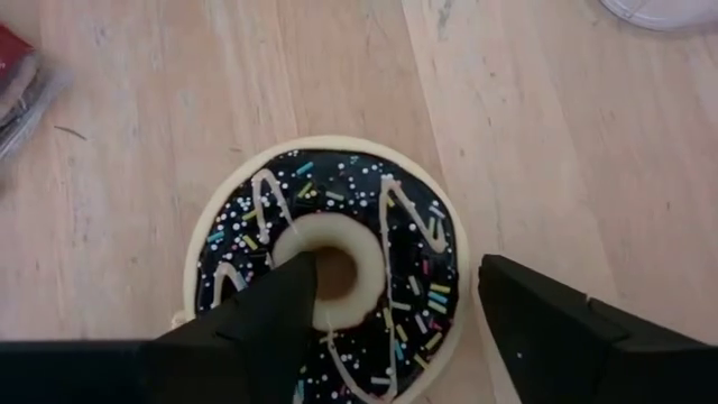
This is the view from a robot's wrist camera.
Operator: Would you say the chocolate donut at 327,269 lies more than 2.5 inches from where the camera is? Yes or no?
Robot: yes
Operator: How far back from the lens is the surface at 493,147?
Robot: around 5.0 inches
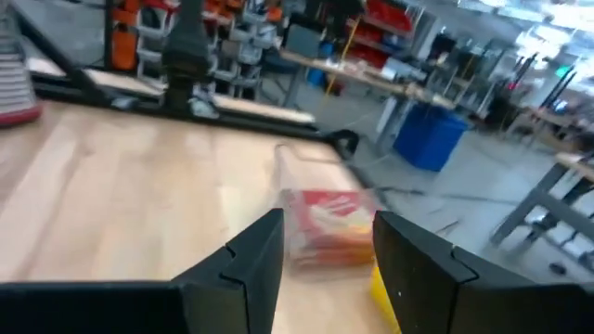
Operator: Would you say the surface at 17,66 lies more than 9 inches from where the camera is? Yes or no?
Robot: yes
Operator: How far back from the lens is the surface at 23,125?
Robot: around 17.3 inches
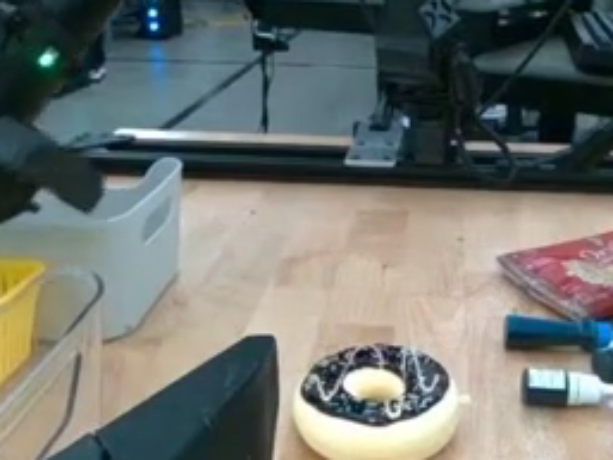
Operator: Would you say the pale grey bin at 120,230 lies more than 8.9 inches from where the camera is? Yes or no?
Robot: yes
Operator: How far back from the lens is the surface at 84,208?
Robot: around 15.0 inches
